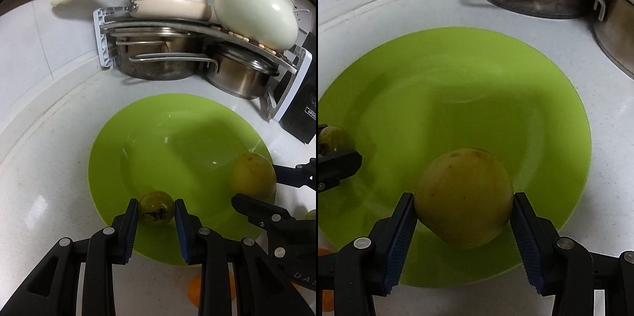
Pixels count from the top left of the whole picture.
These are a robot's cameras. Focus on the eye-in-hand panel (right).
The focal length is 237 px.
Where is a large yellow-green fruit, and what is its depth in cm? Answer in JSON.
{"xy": [464, 196], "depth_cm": 9.8}
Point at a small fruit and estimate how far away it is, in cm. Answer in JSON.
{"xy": [335, 136], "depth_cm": 14.0}
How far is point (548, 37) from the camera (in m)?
0.241
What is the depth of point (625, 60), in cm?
19.6
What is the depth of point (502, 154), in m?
0.162
